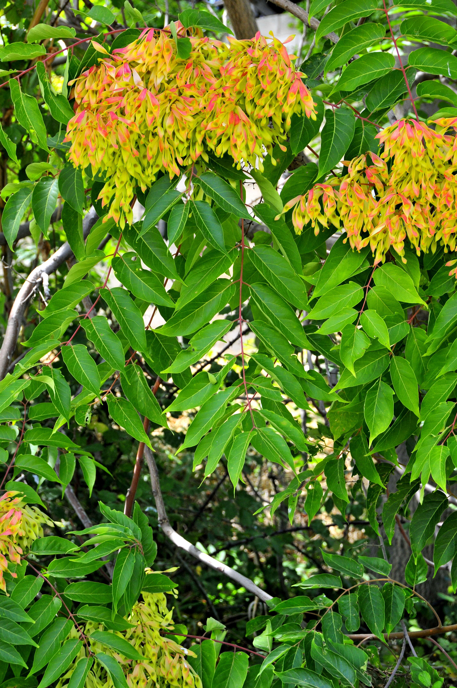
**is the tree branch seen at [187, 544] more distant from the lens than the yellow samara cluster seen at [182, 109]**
yep

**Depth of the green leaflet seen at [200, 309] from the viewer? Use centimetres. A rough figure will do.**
approx. 91 centimeters

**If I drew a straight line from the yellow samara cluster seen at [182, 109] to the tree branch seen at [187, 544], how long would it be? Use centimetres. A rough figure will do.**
approx. 68 centimeters

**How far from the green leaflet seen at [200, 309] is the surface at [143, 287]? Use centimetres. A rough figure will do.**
approx. 7 centimeters

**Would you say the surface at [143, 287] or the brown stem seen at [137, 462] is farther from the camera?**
the brown stem seen at [137, 462]

